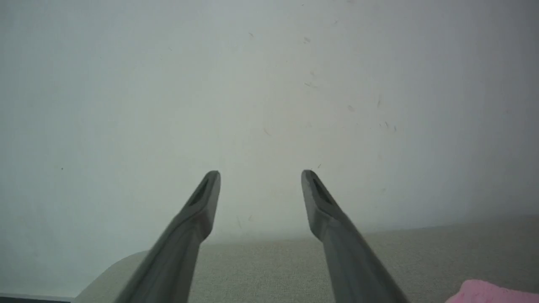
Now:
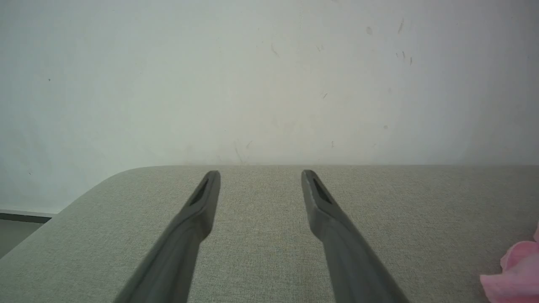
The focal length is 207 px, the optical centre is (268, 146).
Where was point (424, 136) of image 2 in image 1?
[427, 197]
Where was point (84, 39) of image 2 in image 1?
[97, 128]
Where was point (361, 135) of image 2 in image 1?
[363, 201]
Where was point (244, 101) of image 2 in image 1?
[244, 176]
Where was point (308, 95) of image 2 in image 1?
[305, 167]
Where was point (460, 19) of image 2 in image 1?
[437, 90]
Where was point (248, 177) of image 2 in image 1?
[250, 263]
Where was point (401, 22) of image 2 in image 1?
[382, 98]
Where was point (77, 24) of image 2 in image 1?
[92, 115]
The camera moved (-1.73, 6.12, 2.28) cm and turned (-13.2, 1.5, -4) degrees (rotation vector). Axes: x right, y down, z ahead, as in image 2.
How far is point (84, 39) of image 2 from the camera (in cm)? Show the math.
Match in image 1: (97, 128)
Lens distortion: too large to triangulate
Estimated depth ≈ 50.0 cm
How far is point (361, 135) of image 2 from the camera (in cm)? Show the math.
Match in image 1: (363, 201)
Lens distortion: small
Corrected for the turn = (363, 201) rotated by (13.2, -1.5, 4) degrees = (351, 158)
Parallax in y = 158 - 135 = 23 px
Pixels from centre = 158 - 146 = 12 px
Depth = (focal length × move down - pixels from centre × move ahead) / parallax = (207 × 6.12 - 12 × 2.28) / 23 = (1266.84 - 27.36) / 23 = 1239.48 / 23 = 53.9 cm
